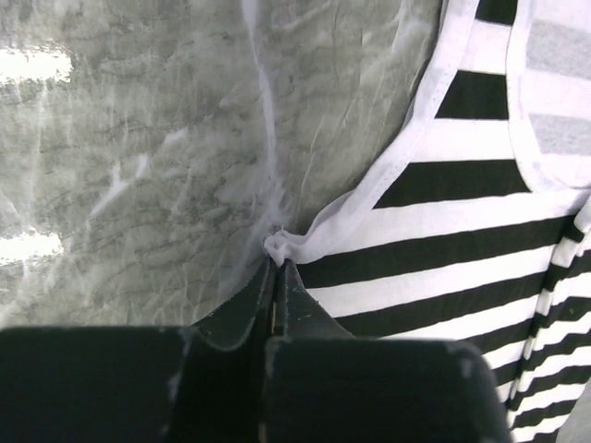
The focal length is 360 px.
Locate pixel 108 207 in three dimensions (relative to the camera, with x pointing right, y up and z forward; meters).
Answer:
(-0.062, 0.006, 0.120)

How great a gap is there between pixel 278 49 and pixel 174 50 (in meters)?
0.034

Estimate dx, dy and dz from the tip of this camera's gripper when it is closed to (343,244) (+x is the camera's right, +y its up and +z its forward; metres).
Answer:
(0.028, 0.009, 0.012)

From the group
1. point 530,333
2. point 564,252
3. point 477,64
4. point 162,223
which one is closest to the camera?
point 162,223

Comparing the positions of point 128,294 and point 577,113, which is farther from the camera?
point 577,113

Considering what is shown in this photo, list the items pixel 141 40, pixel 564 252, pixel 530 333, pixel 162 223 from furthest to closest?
1. pixel 530 333
2. pixel 564 252
3. pixel 162 223
4. pixel 141 40

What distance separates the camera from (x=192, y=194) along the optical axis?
0.424 feet

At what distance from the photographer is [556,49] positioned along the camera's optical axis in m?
0.167

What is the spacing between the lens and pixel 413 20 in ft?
0.448

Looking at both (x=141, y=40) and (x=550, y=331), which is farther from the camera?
(x=550, y=331)

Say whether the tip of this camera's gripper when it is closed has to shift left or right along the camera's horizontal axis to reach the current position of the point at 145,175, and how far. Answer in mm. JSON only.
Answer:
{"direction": "left", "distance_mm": 44}

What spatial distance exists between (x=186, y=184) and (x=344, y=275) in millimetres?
84

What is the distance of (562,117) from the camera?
187mm

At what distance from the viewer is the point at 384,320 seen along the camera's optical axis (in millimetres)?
190

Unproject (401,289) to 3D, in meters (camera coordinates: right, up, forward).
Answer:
(0.055, -0.034, 0.187)

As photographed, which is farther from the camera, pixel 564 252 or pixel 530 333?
pixel 530 333

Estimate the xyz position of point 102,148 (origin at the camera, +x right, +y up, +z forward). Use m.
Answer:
(-0.060, 0.024, 0.113)

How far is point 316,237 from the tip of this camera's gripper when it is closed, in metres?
0.019

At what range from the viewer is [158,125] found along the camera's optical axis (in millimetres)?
117

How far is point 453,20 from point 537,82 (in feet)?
0.209

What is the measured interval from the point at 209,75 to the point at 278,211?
56 millimetres

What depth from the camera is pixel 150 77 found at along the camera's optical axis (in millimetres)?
111

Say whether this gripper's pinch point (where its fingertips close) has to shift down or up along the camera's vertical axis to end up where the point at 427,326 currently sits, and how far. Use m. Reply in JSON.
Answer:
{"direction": "down", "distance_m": 0.041}

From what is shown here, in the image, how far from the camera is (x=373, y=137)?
0.149 metres

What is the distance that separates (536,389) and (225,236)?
0.288 metres

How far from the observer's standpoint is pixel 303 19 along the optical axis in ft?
0.399

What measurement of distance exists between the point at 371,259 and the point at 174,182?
0.096 metres
